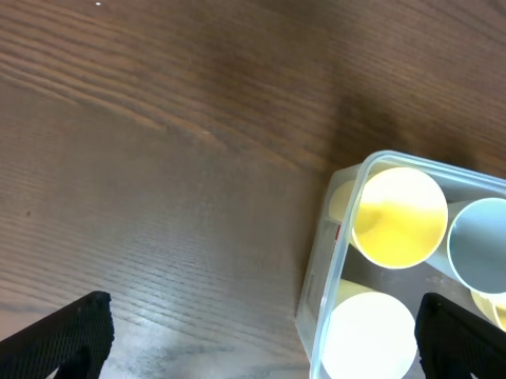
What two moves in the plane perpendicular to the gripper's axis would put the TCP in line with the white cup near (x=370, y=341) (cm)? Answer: Translate 8.0 centimetres to the right and 13.5 centimetres down.
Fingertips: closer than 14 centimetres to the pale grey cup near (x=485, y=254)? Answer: no
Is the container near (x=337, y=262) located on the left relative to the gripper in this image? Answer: no
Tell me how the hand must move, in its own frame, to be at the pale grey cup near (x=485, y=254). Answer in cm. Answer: Measured from the fingertips in the end effector's frame, the pale grey cup near (x=485, y=254) lies 19.6 centimetres to the right, 10.8 centimetres down and 17.1 centimetres forward.
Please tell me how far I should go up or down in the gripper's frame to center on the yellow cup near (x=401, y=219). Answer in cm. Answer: The up/down move of the end effector in its own frame that lines it up with the yellow cup near (x=401, y=219) is 8.6 centimetres down.
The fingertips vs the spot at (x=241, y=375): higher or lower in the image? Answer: The fingertips are higher in the image.
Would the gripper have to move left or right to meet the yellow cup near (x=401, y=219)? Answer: Right, no doubt.
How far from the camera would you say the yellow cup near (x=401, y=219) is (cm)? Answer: Around 30.5 centimetres.
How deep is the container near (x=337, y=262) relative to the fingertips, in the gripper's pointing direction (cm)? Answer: I'd say 12.4 centimetres.
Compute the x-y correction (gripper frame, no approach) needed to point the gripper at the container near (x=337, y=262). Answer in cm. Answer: In the end effector's frame, pointing the fingers straight at the container near (x=337, y=262) calls for a shift of 5.5 centimetres to the right and 8.0 centimetres down.
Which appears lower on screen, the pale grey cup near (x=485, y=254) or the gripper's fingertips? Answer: The gripper's fingertips are lower in the photo.
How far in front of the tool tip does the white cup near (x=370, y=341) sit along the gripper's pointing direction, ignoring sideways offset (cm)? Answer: About 10.3 centimetres along the axis.
